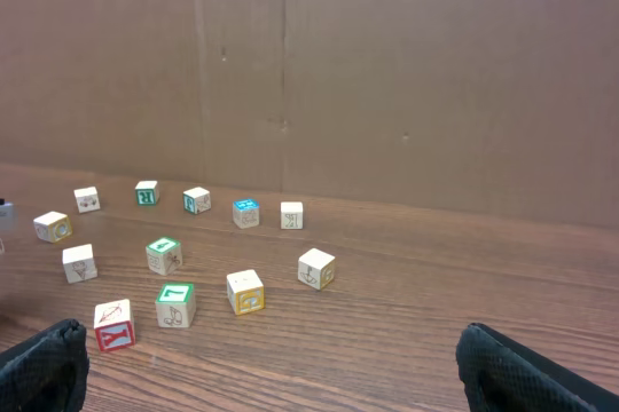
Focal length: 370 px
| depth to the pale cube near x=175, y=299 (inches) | 13.5 |
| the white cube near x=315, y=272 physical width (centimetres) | 3.9 |
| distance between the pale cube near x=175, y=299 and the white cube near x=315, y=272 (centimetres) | 14.7 |
